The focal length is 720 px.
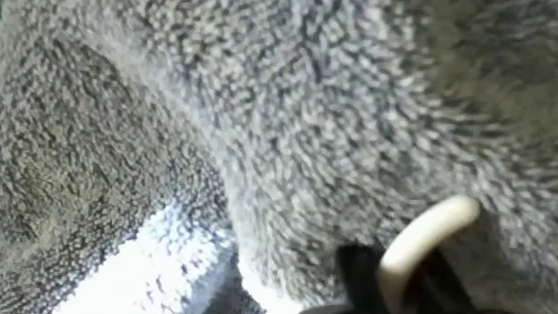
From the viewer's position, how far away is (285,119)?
5.96 inches

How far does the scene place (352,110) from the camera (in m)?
0.14

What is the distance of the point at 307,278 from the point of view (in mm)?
162

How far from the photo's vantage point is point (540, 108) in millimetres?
145

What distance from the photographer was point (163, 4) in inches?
6.04

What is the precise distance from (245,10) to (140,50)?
0.03 meters

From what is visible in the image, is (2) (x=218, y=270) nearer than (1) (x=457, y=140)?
No

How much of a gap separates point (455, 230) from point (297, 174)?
0.114 ft

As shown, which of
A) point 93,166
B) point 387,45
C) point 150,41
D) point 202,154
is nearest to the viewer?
point 387,45

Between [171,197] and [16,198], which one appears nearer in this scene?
[171,197]

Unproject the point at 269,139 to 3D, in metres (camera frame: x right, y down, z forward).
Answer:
(-0.002, -0.004, 0.155)

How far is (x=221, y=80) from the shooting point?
0.509ft

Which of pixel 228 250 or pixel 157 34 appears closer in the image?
pixel 157 34

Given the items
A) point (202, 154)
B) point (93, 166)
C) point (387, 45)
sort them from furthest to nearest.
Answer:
1. point (93, 166)
2. point (202, 154)
3. point (387, 45)

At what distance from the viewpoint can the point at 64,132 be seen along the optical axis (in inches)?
7.93

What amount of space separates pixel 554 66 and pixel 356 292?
61 millimetres

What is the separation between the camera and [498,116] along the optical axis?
0.14m

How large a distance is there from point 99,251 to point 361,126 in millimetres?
101

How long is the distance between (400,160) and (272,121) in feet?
0.09

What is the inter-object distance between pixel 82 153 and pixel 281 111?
0.259ft

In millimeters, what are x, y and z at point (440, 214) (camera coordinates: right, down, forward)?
(32, 12, 145)

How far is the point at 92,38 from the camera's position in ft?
0.56

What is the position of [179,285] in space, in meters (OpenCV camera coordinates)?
(-0.028, 0.036, 0.200)
